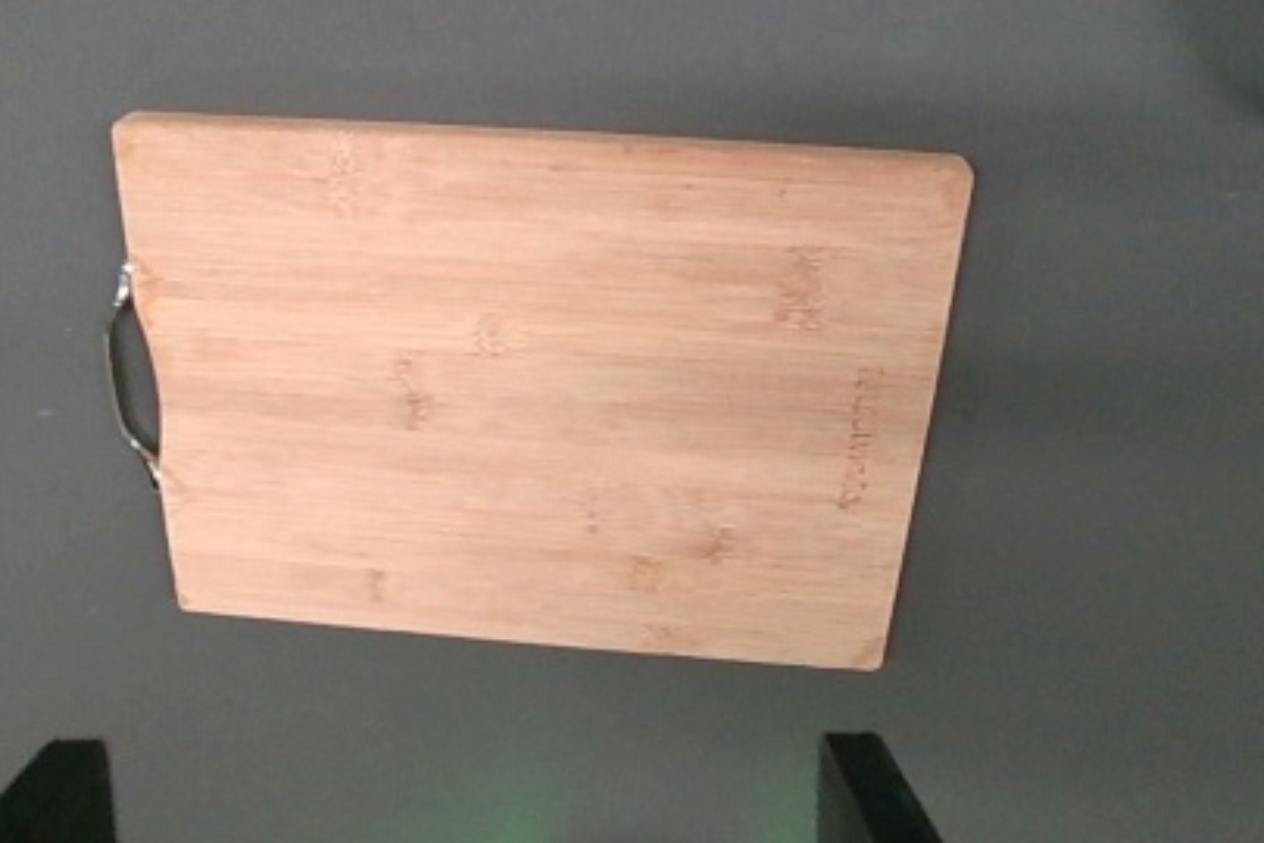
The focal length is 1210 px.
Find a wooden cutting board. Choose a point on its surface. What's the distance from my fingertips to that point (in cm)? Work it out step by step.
Where the fingertips would meet: pixel (470, 813), depth ≈ 16.4 cm
Wooden cutting board: pixel (497, 382), depth ≈ 50.3 cm
Forward = object depth − fingertip depth = 50.3 − 16.4 = 33.9 cm
Right of the fingertips ≈ -1.0 cm
Down from the fingertips ≈ -5.1 cm
Straight-line distance = √(forward² + right² + down²) = √(33.9² + (-1.0)² + (-5.1)²) = 34.3 cm
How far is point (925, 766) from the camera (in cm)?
58.4
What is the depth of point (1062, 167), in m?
0.453
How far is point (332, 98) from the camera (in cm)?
47.0
